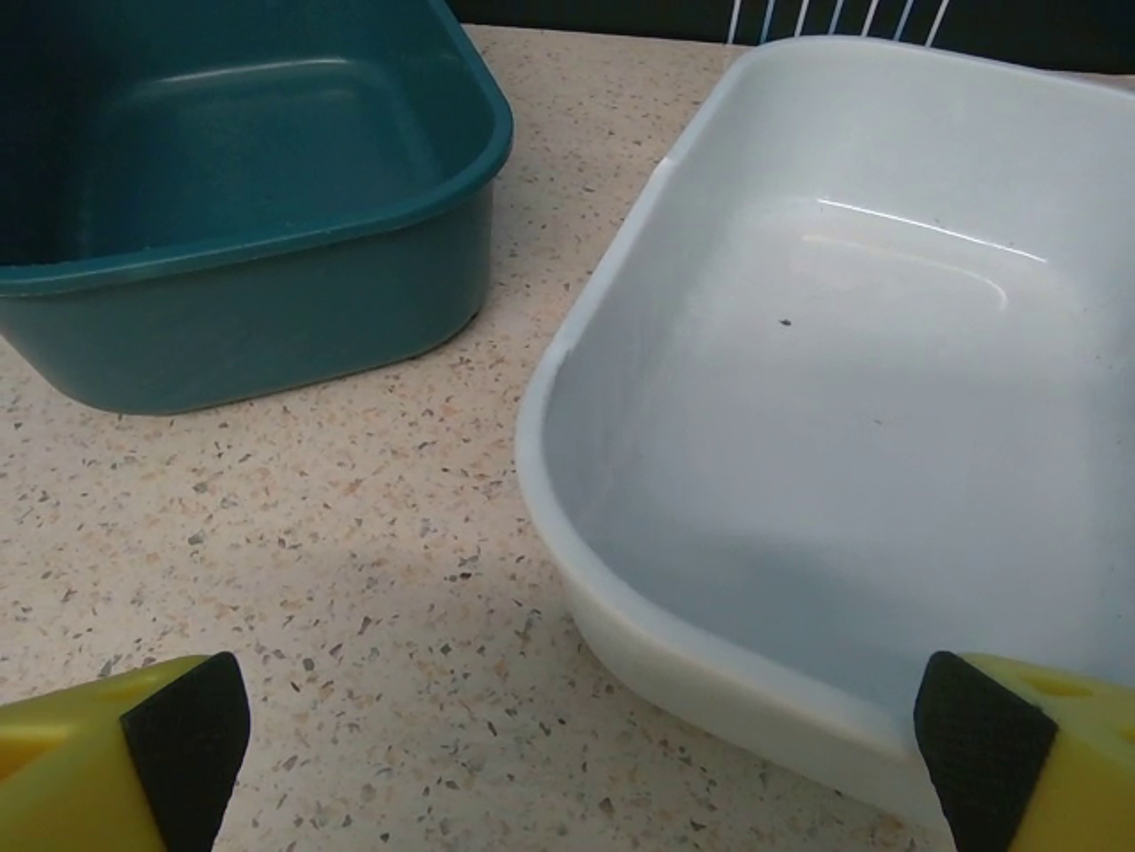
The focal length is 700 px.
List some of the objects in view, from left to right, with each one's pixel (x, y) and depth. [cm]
- teal plastic tub: [204, 203], 27.4 cm
- white plastic tub: [845, 396], 22.5 cm

